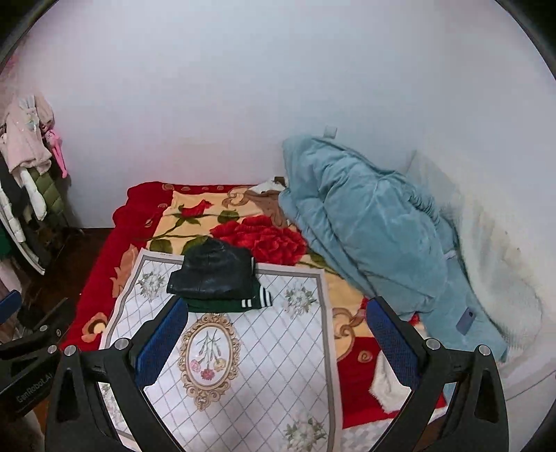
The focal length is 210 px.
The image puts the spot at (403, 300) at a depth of 28 inches.
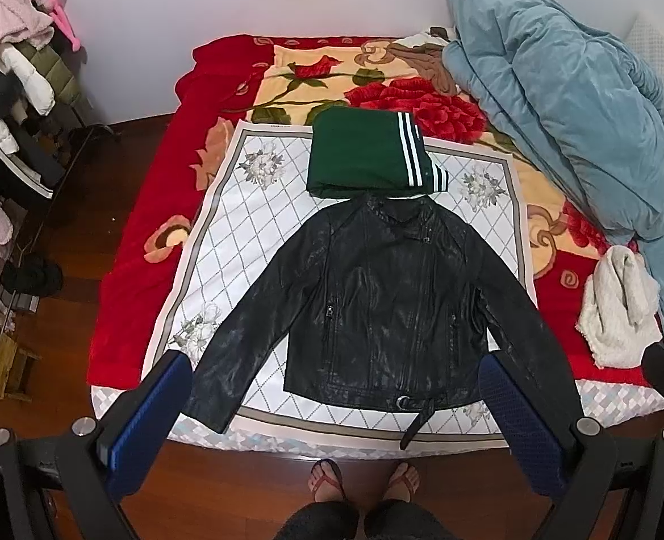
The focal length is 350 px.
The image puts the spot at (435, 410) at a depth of 27 inches.
